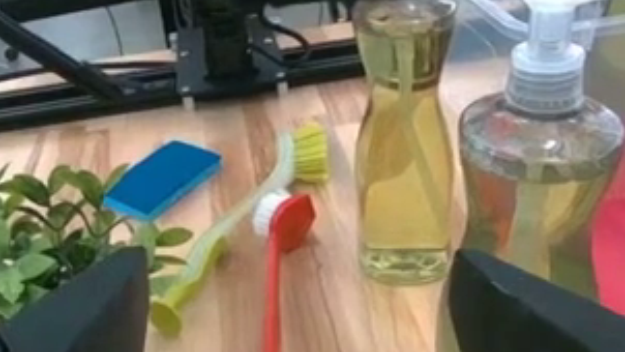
Which object has the greater depth, the surface at (512, 228) or the surface at (270, 83)?
the surface at (270, 83)
What is the depth value of the surface at (489, 79)?
23.9 inches
What's the depth to the surface at (197, 172)?
25.0 inches
Could you work out the distance between the surface at (489, 79) and the surface at (197, 168)?
11.0 inches
